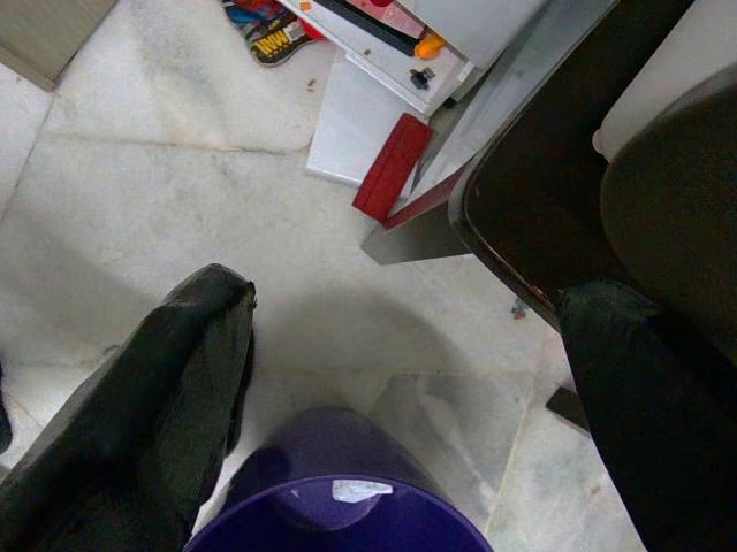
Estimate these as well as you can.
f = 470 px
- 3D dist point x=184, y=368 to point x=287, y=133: 593 mm
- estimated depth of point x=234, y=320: 84 mm
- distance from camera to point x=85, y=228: 597 mm
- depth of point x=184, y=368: 65 mm
